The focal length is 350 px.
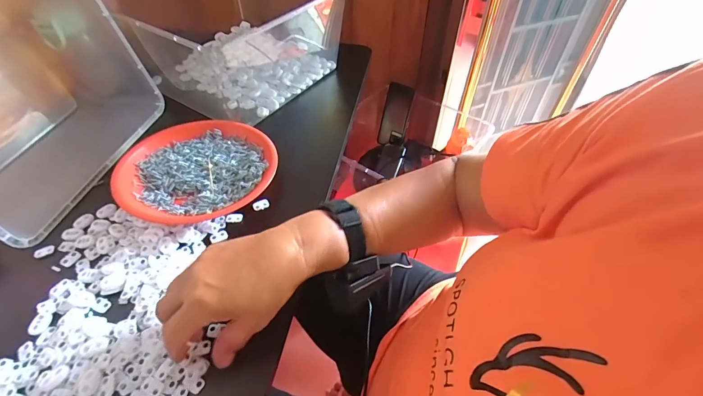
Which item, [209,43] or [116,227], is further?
[209,43]

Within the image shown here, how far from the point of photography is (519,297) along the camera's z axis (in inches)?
8.57

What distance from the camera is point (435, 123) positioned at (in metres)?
0.921

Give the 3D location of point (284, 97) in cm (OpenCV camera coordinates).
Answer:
(-11.3, -17.0, 59.2)

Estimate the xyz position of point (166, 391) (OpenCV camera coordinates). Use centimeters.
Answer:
(-16.0, 16.7, 30.3)

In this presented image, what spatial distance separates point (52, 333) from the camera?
333 mm

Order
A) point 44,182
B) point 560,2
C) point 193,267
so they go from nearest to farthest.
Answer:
1. point 193,267
2. point 44,182
3. point 560,2

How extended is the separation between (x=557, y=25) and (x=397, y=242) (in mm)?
776

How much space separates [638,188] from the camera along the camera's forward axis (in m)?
0.187

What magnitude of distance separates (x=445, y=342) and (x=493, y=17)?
2.467 feet

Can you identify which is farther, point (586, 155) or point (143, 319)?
point (143, 319)

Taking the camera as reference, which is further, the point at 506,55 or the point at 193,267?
the point at 506,55

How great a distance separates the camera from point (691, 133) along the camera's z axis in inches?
6.88

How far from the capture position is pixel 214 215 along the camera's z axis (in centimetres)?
40.6

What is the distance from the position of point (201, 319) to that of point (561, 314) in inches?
9.84

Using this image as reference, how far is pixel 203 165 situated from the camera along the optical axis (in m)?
0.463

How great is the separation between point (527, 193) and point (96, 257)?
444 mm

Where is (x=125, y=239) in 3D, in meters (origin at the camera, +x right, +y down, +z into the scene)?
(-0.259, 0.048, 0.400)

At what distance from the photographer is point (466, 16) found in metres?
2.171

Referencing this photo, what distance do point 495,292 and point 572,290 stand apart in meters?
0.048

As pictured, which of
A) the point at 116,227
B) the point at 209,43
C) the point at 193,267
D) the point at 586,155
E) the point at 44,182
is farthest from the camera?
the point at 209,43

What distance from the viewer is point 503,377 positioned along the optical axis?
0.198 meters

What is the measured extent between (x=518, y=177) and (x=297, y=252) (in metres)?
0.189
